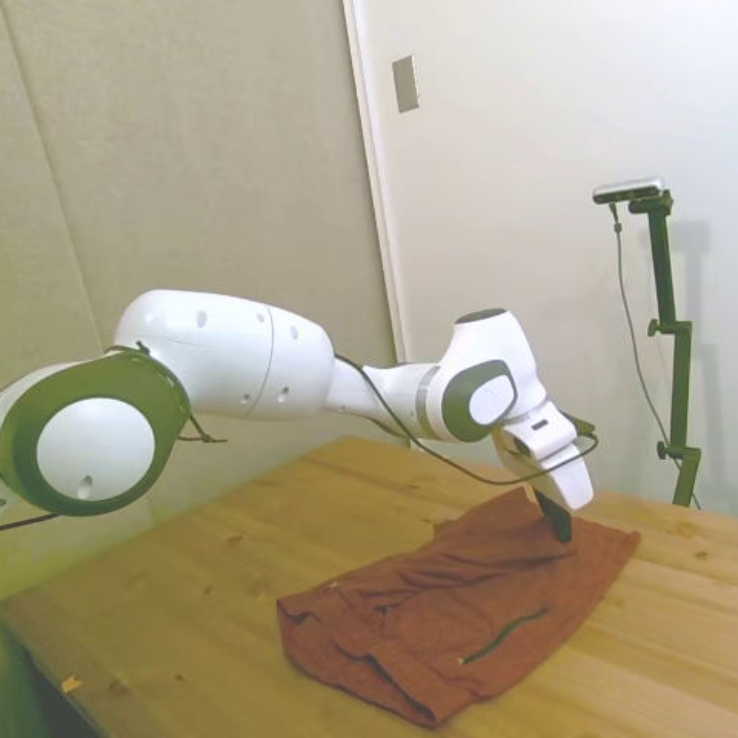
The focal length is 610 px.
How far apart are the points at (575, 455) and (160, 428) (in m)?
0.470
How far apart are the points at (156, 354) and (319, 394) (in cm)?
14.3
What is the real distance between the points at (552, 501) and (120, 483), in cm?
55.3
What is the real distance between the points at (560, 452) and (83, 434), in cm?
50.7
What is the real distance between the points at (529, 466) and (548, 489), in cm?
4.2
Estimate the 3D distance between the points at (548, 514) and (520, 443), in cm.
16.3
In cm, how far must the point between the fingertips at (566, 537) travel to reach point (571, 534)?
1.3
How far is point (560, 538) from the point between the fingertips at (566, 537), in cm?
1.5
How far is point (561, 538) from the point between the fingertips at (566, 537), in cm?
1.7
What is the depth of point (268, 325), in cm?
52.3
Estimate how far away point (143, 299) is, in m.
0.487
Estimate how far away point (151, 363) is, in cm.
44.4
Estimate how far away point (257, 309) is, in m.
0.527
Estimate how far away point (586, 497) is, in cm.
72.6
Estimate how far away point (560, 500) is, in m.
0.741
